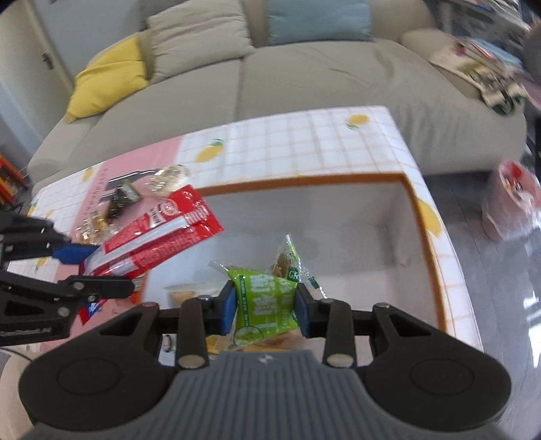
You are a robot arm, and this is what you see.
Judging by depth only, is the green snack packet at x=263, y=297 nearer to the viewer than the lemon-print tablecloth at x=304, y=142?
Yes
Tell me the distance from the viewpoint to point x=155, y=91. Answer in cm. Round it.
79 cm
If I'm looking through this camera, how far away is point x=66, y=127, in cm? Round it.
80 cm
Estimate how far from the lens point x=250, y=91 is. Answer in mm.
646 mm
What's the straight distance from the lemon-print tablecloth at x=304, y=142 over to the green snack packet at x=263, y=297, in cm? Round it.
41 cm
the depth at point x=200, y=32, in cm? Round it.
77 cm
